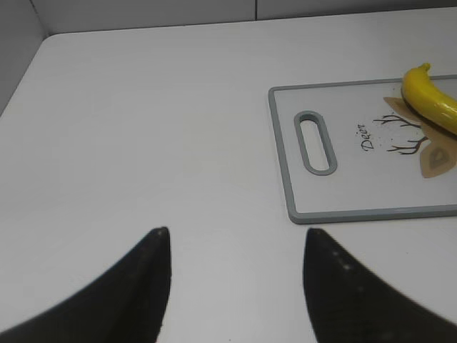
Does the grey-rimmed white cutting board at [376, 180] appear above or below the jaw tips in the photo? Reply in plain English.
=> The grey-rimmed white cutting board at [376, 180] appears above the jaw tips in the photo.
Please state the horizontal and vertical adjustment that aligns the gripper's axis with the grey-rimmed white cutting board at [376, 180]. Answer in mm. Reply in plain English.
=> To line the gripper up with the grey-rimmed white cutting board at [376, 180] in its own frame, it should move 164 mm to the right and 90 mm down.
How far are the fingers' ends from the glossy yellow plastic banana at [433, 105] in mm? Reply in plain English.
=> The distance from the fingertips to the glossy yellow plastic banana at [433, 105] is 418 mm.
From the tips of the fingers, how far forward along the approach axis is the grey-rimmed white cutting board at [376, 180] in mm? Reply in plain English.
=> The approach depth from the fingertips to the grey-rimmed white cutting board at [376, 180] is about 271 mm.
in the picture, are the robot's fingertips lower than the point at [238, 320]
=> No.
